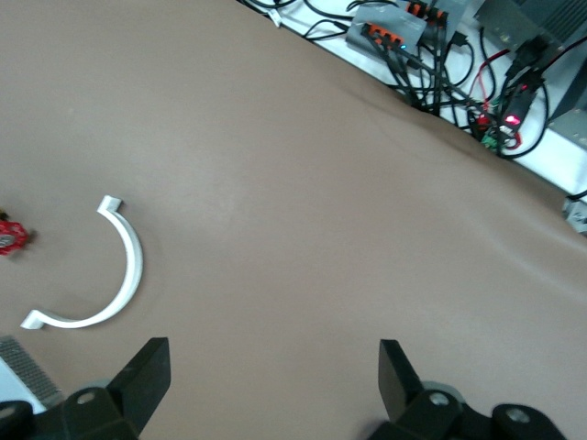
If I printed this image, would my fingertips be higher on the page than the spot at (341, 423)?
Yes.
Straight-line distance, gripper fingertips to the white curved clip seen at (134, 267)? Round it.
That's about 0.36 metres.
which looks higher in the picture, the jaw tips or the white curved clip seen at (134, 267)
In the picture, the white curved clip seen at (134, 267) appears higher than the jaw tips.
